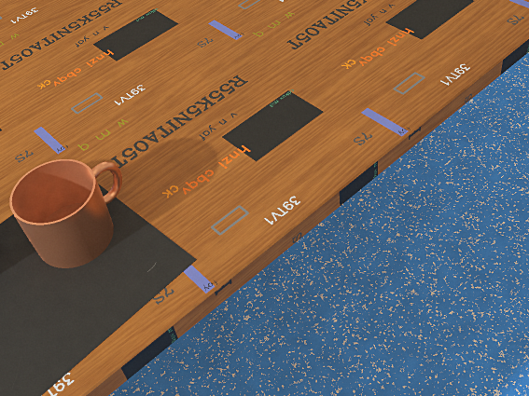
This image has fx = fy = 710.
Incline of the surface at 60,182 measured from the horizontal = 89°
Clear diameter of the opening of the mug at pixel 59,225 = 8.6 centimeters
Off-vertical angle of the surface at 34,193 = 1°
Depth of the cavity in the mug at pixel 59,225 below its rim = 6.8 centimeters
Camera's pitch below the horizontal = 49°
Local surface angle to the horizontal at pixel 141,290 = 0°
